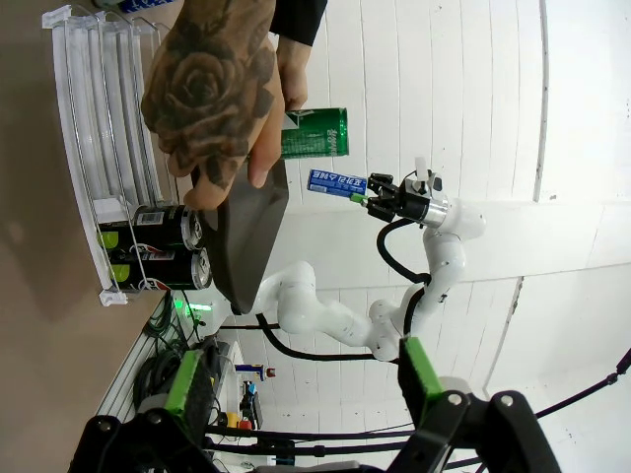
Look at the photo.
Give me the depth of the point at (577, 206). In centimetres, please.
It's about 204.5cm away.
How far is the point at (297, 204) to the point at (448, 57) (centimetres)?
I get 122.2cm.
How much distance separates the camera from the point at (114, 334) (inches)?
The depth is 17.3in.
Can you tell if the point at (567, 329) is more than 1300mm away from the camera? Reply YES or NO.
YES
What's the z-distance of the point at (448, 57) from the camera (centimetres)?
Roughly 172.5cm from the viewpoint.
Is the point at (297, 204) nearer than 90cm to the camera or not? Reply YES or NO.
NO
